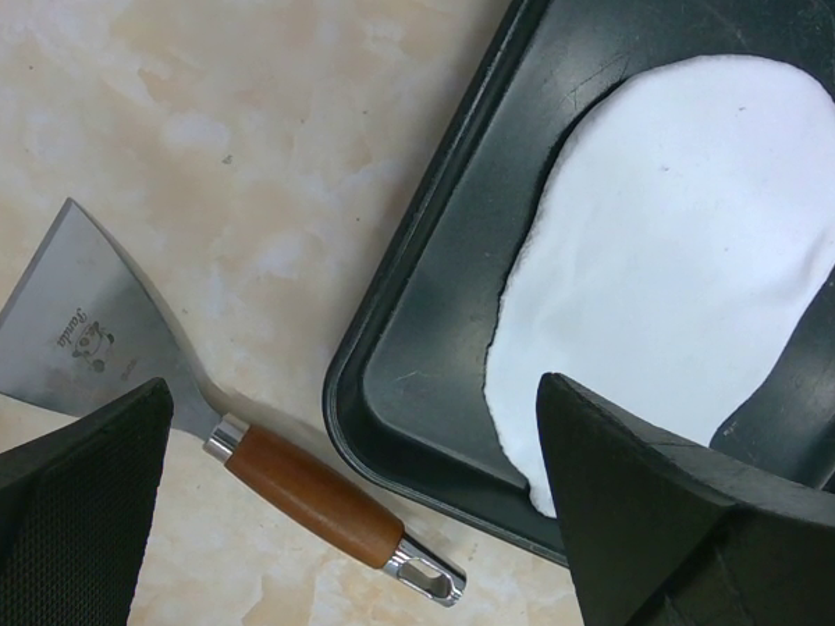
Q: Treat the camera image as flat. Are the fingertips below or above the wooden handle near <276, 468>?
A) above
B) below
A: A
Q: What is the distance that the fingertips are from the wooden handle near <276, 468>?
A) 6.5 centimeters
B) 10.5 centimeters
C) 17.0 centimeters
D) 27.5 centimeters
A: B
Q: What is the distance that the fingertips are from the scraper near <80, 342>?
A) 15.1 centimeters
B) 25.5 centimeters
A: A
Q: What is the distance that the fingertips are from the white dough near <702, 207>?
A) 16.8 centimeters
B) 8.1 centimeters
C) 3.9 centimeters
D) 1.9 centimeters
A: A
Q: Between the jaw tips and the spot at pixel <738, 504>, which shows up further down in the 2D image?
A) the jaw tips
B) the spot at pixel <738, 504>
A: B
